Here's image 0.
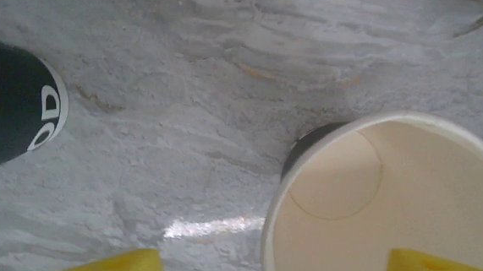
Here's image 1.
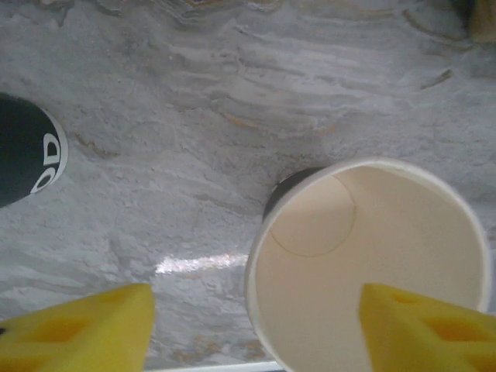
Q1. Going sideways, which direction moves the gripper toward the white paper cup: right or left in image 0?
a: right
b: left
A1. a: right

